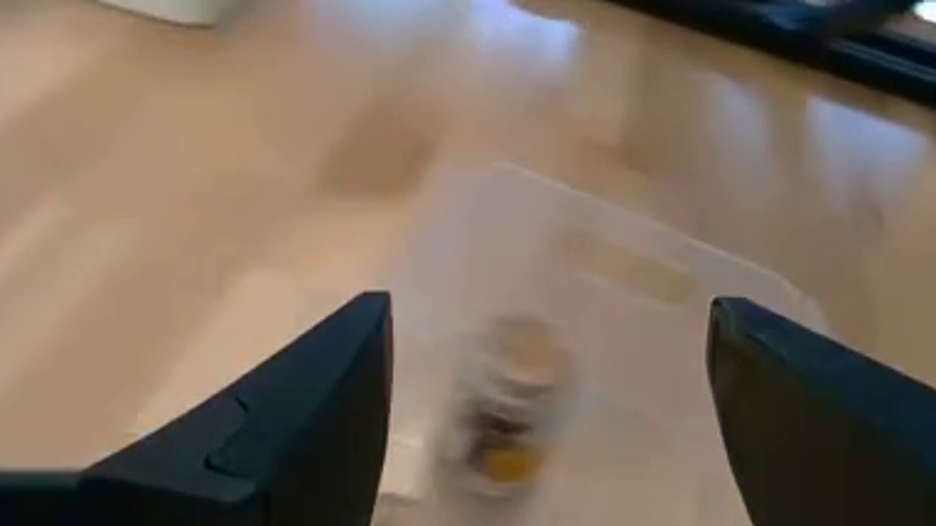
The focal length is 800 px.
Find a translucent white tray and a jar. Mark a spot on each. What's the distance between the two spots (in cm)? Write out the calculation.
Translucent white tray: pixel (630, 514), depth ≈ 28.5 cm
Jar: pixel (514, 384), depth ≈ 24.5 cm
Difference in the image plane ≈ 7.2 cm
Depth difference = 28.5 − 24.5 = 4.0 cm
Total distance = √(difference in the image plane² + depth difference²) = √(7.2² + 4.0²) = 8.2 cm
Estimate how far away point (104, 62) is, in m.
0.422
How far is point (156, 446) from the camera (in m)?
0.064
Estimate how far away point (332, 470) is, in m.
0.076
